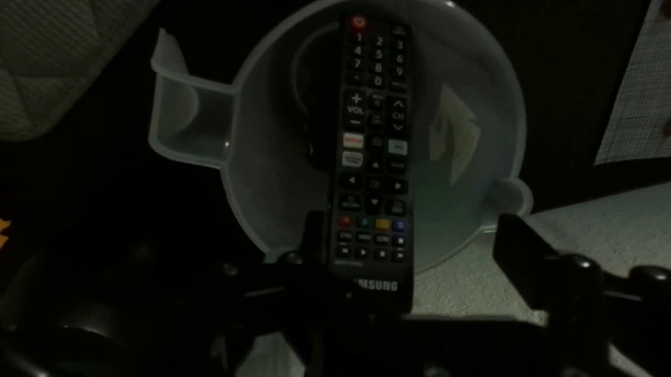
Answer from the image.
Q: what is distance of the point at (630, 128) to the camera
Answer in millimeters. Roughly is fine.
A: 298
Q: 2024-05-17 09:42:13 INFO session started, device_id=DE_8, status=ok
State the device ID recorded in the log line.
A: The device ID recorded in the log line is DE_8.
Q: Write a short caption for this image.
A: TV remote over a translucent plastic container
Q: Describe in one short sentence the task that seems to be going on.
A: The gripper seems to be putting a remote control into a translucent container or taking it out.
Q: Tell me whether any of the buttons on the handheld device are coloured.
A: Yes, some are coloured.
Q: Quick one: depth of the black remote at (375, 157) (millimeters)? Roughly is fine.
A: 191
